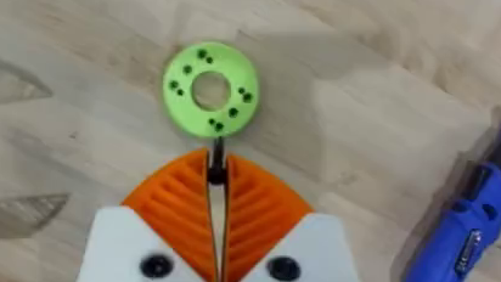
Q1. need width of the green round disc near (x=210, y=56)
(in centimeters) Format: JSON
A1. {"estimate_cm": 8.7}

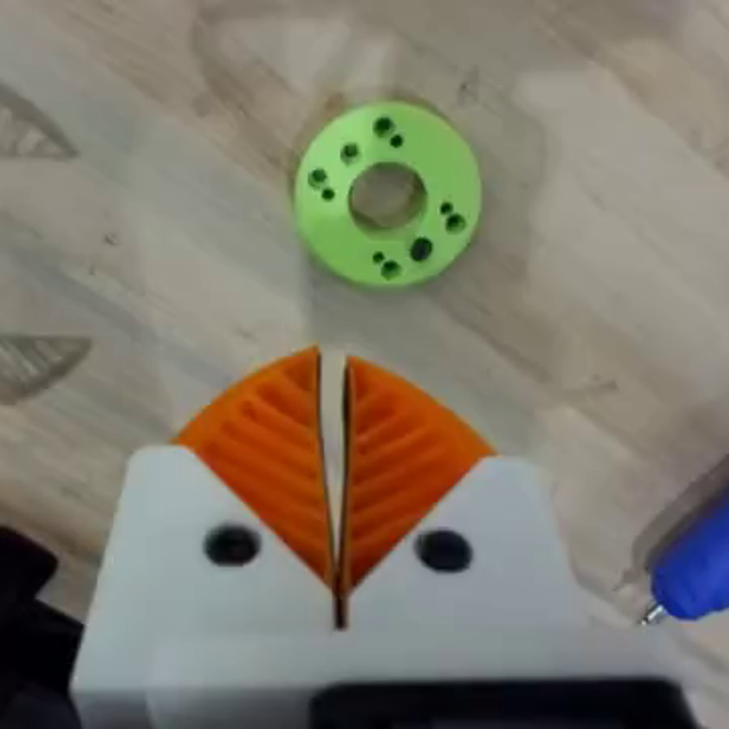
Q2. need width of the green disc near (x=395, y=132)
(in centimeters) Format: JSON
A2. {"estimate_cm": 8.5}

